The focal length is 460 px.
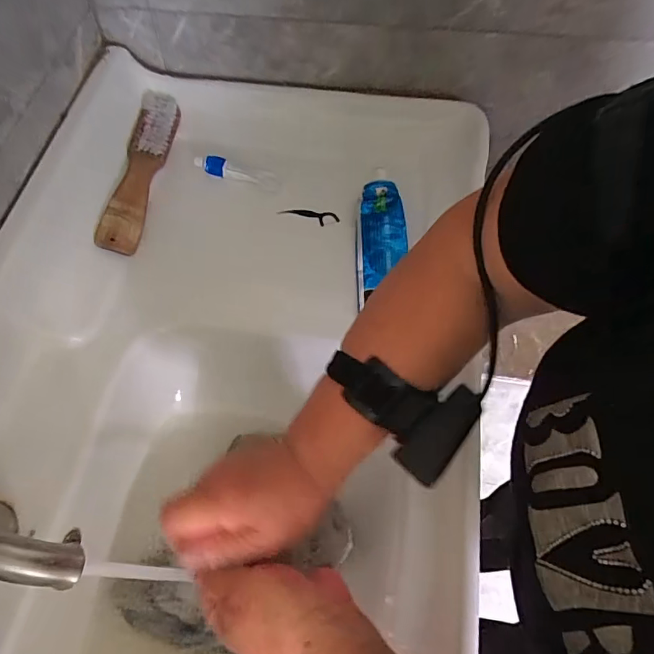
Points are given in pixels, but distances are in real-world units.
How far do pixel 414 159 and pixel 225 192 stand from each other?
0.724 feet

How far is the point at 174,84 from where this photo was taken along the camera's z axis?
1.822ft

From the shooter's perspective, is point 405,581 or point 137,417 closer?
point 405,581

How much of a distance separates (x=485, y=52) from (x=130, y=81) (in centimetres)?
40.8

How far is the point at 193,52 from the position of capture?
0.53 m

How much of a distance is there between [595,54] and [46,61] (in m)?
0.56

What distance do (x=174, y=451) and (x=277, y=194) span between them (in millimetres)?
320

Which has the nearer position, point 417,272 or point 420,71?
point 417,272

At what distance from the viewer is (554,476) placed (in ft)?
0.78

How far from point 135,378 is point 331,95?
399mm

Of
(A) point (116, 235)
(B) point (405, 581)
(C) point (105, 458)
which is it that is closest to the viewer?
(B) point (405, 581)

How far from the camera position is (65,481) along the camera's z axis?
408 mm

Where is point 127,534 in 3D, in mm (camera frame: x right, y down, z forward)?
(-204, 212, 442)

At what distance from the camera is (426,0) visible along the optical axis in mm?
492

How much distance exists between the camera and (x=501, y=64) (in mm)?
538

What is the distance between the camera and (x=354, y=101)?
1.829ft

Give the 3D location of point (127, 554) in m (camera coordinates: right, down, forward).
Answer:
(-0.201, 0.229, 0.433)

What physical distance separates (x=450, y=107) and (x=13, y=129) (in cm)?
46.0

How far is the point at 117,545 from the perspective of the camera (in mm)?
431

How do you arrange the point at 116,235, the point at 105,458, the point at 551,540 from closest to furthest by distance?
the point at 551,540 < the point at 105,458 < the point at 116,235

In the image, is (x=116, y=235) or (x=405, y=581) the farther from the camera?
(x=116, y=235)

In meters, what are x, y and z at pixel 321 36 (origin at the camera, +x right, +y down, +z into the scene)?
(-0.007, -0.313, 0.514)

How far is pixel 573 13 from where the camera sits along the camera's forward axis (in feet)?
1.62
